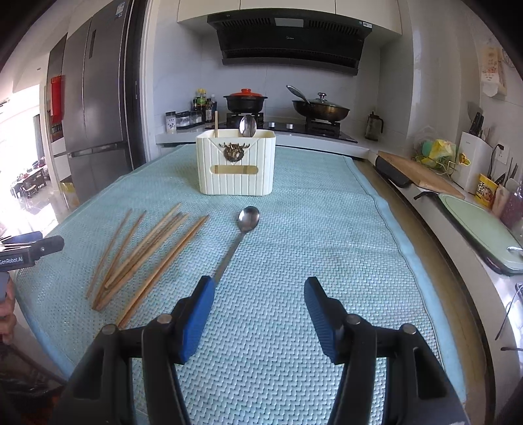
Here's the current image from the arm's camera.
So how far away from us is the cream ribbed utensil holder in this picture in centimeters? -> In this image, the depth of the cream ribbed utensil holder is roughly 38.4 cm.
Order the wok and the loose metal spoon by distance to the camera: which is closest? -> Between the wok and the loose metal spoon, the one closer to the camera is the loose metal spoon.
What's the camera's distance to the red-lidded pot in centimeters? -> The camera depth at the red-lidded pot is 91.2 cm.
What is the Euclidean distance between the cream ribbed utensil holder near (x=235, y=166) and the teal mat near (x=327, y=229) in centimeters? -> Going straight from the cream ribbed utensil holder to the teal mat covers 21.0 cm.
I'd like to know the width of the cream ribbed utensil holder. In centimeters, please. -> To fit around the cream ribbed utensil holder, the fingers should spread 15.6 cm.
